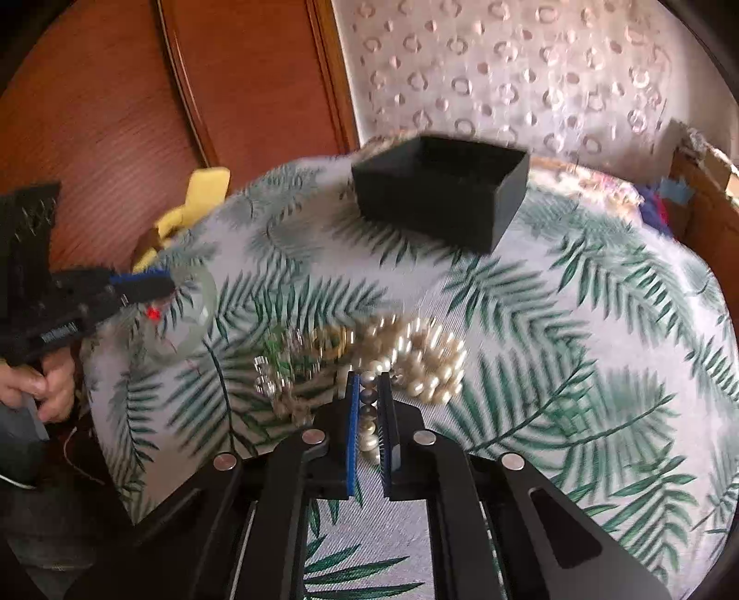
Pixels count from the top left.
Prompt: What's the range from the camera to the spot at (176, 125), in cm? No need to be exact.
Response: 60 cm

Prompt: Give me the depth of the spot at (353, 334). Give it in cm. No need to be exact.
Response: 16 cm

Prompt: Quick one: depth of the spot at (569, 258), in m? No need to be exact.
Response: 0.19 m

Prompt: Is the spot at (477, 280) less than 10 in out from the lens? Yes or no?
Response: Yes

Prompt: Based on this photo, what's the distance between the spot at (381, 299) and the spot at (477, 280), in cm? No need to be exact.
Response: 7 cm

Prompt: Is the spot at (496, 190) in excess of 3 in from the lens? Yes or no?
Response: Yes

